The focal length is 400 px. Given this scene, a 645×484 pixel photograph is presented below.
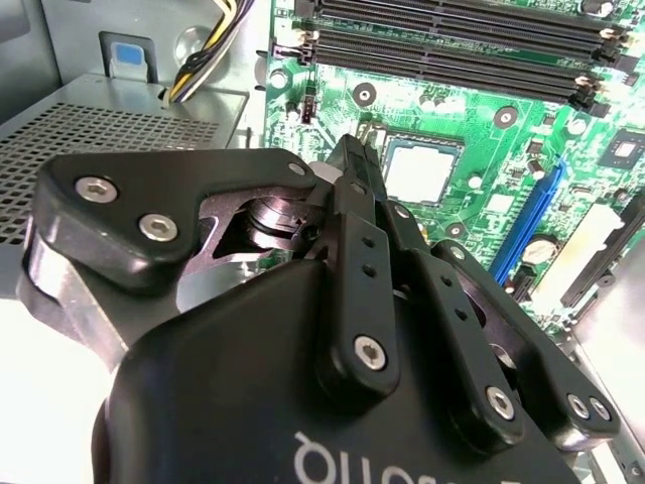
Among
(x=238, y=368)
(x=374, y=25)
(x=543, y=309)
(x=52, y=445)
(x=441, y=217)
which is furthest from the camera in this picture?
(x=543, y=309)

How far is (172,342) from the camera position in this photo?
0.200 feet

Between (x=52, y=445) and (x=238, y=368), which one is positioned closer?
(x=238, y=368)

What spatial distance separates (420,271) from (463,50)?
13.1 cm

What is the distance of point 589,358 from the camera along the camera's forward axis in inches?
11.75

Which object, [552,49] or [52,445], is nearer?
[52,445]

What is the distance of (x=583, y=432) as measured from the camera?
0.085m

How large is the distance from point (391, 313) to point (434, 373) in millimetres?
16

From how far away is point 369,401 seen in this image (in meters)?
0.065

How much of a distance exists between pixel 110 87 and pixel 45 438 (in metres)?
0.155

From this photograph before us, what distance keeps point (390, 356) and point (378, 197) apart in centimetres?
7.8

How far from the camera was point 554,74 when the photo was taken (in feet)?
0.613

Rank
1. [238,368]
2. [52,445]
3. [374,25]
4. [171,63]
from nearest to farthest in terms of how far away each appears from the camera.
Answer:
1. [238,368]
2. [52,445]
3. [374,25]
4. [171,63]

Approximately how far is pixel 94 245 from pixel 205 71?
135mm

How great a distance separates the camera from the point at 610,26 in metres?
0.173

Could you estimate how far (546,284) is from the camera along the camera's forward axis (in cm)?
27.3

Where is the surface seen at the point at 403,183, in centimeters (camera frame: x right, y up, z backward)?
(4.7, 3.2, -22.5)

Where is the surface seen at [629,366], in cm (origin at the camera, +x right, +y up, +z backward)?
(20.7, -8.5, -26.5)

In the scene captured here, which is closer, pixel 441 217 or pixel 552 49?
pixel 552 49

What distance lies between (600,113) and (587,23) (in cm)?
4.0

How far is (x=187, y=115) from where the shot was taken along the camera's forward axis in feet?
0.599

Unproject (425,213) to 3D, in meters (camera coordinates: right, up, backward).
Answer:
(0.064, 0.017, -0.245)

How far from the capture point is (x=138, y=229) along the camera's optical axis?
7.2 centimetres
